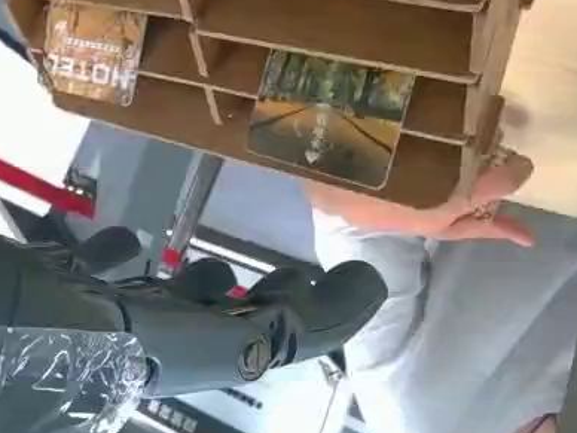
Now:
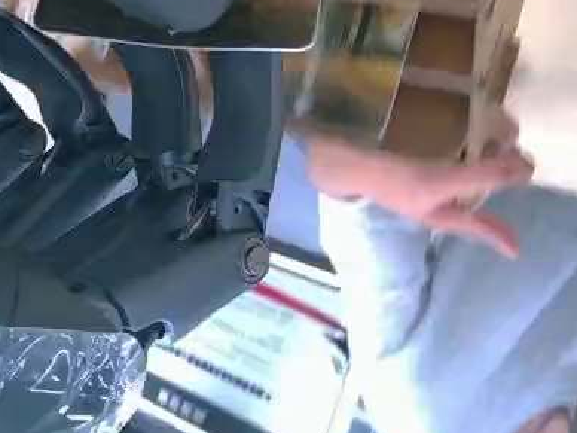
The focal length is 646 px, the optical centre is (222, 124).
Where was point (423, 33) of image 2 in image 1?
[419, 95]
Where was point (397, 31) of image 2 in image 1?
[398, 92]
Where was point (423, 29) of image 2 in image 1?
[419, 90]
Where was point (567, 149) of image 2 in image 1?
[553, 175]
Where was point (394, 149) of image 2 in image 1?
[391, 198]
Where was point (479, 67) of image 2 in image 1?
[469, 129]
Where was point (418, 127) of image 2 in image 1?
[415, 176]
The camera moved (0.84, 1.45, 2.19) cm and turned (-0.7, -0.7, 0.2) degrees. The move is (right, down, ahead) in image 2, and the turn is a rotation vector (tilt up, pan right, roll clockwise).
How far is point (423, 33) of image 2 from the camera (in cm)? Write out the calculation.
Match in image 1: (419, 95)
Lens distortion: small
With the camera's turn undone = (419, 95) rotated by (0.7, 0.7, -0.2) degrees = (428, 86)
Parallax in y = 86 - 33 = 53 px
Pixels from centre = 86 - 124 = -38 px
Depth = (focal length * move down - pixels from centre * move ahead) / parallax = (646 * 1.45 - (-38) * 2.19) / 53 = (936.7 - (-83.22)) / 53 = 1019.92 / 53 = 19.2 cm
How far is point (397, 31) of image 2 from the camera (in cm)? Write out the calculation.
Match in image 1: (398, 92)
Lens distortion: small
With the camera's turn undone = (398, 92) rotated by (0.7, 0.7, -0.2) degrees = (407, 83)
Parallax in y = 83 - 31 = 52 px
Pixels from centre = 83 - 124 = -41 px
Depth = (focal length * move down - pixels from centre * move ahead) / parallax = (646 * 1.45 - (-41) * 2.19) / 52 = (936.7 - (-89.79)) / 52 = 1026.49 / 52 = 19.7 cm
